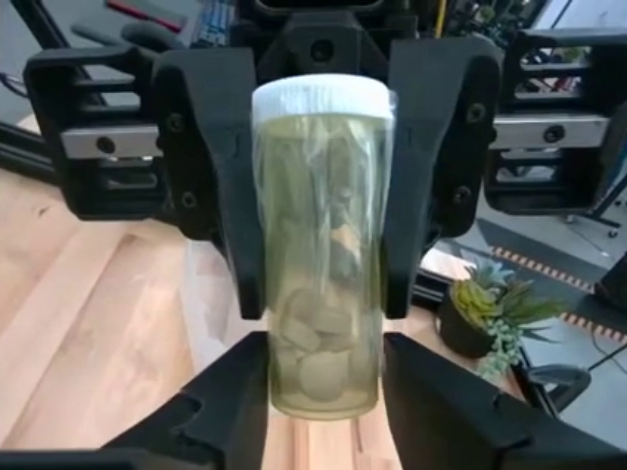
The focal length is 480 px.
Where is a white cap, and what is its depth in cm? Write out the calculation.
Pixel: (320, 93)
Edge pixels: (253, 100), (390, 94)
Size in the image = √((390 − 253)² + (100 − 94)²) = 137 px
Real size ≈ 2.8 cm
Depth = focal length × real size ÷ size in the image = 480 × 2.8 ÷ 137 = 9.8 cm
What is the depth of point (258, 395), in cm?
8.3
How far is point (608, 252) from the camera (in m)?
3.864
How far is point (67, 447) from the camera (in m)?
0.345
